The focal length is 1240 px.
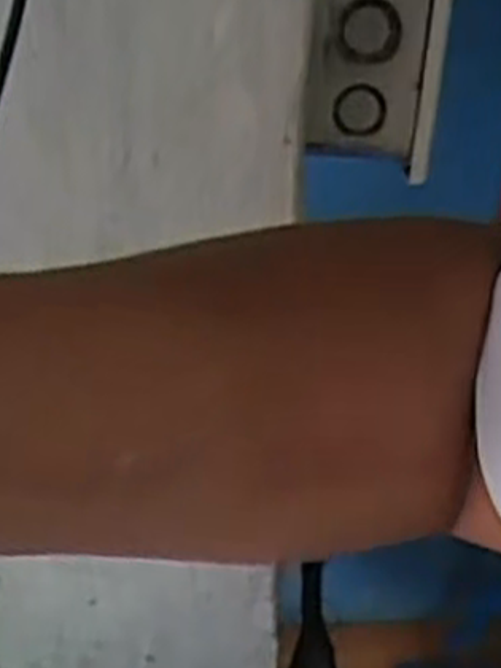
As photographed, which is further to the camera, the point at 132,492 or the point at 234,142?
the point at 234,142

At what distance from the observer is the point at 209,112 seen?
453 mm

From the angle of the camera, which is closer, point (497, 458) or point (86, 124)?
point (497, 458)

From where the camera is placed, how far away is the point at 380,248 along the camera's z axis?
0.342 meters

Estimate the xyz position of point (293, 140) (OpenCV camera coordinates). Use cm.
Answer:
(1.6, -7.0, 46.0)

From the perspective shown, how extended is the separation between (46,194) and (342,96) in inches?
4.66

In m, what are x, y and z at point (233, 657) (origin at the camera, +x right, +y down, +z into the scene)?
(-0.009, 0.152, 0.573)

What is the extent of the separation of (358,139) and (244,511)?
22.2 centimetres

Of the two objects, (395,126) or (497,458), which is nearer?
(497,458)

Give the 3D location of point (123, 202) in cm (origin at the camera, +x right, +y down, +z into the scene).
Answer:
(-4.7, -4.9, 48.2)

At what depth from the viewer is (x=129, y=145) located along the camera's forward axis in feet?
1.519

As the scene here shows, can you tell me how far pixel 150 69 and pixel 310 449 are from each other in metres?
0.188

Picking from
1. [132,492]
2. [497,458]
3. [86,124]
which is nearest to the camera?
[132,492]

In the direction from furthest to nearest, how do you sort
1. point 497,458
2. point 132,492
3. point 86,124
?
1. point 86,124
2. point 497,458
3. point 132,492

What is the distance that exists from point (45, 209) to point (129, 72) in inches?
2.69

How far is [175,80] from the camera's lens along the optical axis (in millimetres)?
445

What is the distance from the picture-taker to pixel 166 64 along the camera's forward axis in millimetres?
440

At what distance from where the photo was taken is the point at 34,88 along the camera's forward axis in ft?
1.477

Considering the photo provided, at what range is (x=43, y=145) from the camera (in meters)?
0.467

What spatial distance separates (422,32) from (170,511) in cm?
24.6

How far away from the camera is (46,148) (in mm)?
467

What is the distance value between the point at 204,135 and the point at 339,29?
0.216ft

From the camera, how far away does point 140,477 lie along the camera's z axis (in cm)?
28.8
